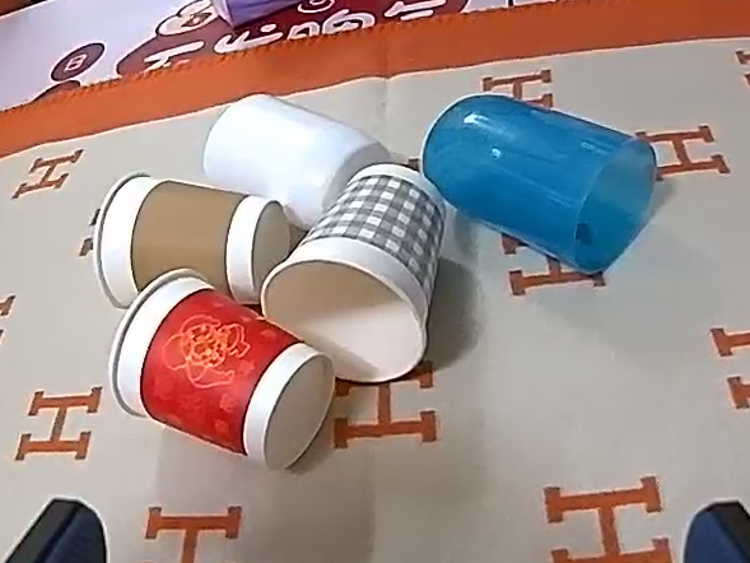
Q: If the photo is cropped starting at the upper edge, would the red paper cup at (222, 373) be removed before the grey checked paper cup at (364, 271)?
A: no
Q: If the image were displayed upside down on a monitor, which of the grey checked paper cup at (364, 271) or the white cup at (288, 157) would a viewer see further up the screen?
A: the grey checked paper cup
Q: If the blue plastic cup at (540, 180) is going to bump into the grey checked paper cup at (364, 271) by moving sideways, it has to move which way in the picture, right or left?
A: left
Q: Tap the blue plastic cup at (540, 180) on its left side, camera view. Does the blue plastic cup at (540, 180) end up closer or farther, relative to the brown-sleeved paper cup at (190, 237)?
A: farther
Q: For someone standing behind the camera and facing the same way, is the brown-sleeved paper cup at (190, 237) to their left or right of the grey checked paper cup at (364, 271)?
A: left
